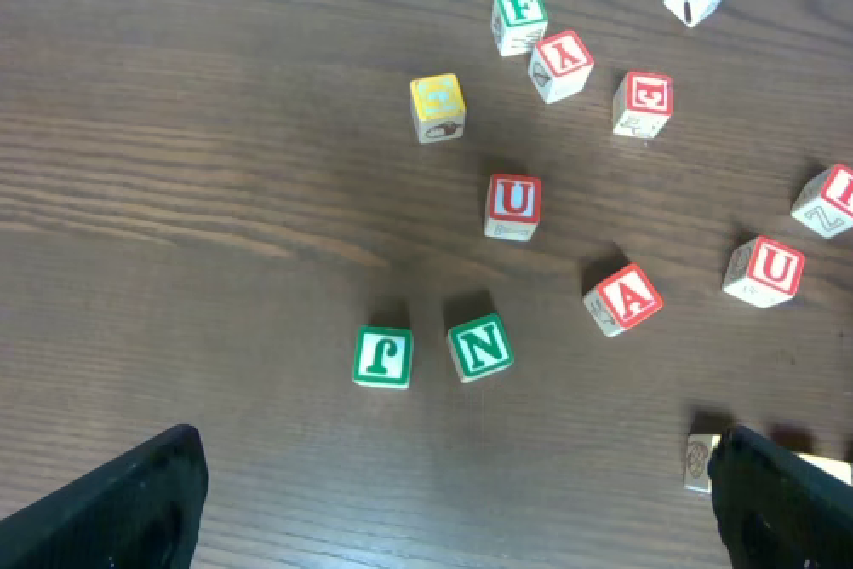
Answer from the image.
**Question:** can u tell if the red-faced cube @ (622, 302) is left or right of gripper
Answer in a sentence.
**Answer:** Compared with the jaws, the red-faced cube @ (622, 302) is off to the right.

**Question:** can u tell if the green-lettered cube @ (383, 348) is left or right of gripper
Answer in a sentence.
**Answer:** Compared with the jaws, the green-lettered cube @ (383, 348) is off to the left.

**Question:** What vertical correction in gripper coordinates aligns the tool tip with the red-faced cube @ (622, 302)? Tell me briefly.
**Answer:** It's 8.7 cm down.

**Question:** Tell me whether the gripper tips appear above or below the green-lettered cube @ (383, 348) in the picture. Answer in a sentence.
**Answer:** In the picture, the gripper tips are below the green-lettered cube @ (383, 348).

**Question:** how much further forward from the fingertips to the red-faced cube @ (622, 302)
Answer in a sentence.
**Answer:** The along-axis distance from the fingertips to the red-faced cube @ (622, 302) works out to 20.3 cm.

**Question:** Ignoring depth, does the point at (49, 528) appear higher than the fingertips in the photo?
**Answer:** No.

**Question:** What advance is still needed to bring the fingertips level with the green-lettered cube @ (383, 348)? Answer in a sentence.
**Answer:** Moving straight along its axis, the tool tip reaches the level of the green-lettered cube @ (383, 348) after 18.0 cm.

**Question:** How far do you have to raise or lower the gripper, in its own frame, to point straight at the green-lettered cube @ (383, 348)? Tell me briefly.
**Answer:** Move the gripper 10.2 cm down.

